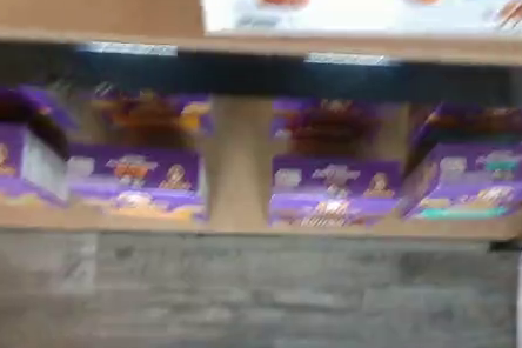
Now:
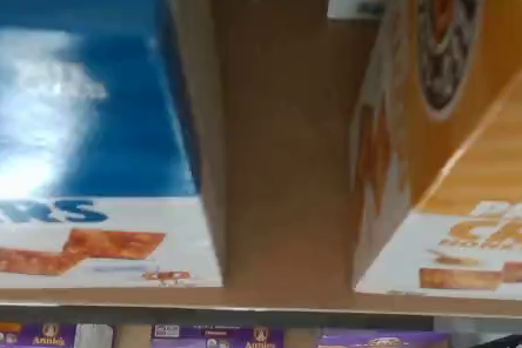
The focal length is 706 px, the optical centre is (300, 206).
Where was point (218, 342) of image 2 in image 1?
[338, 189]
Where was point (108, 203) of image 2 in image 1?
out of view
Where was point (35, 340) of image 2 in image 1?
[161, 185]
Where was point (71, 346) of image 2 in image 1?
[195, 191]
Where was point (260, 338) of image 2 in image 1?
[378, 186]
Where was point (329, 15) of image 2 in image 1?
out of view
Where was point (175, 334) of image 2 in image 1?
[296, 181]
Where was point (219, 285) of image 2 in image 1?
out of view
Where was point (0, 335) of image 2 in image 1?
[126, 180]
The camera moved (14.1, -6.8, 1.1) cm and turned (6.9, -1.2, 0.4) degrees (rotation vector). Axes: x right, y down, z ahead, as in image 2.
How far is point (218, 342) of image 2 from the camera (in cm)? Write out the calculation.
In image 1: (338, 189)
Lens distortion: small
Without the rotation = (338, 189) rotated by (-6.9, 1.2, -0.4) degrees = (353, 274)
Parallax in x = 353 - 218 = 135 px
Pixels from centre = 353 - 300 = 53 px
Depth = (focal length * move right - pixels from centre * move ahead) / parallax = (706 * 14.1 - 53 * 1.1) / 135 = (9954.6 - 58.3) / 135 = 9896.3 / 135 = 73.3 cm
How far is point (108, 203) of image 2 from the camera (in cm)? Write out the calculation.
In image 1: out of view, so can't triangulate
Estimated depth: about 17.5 cm
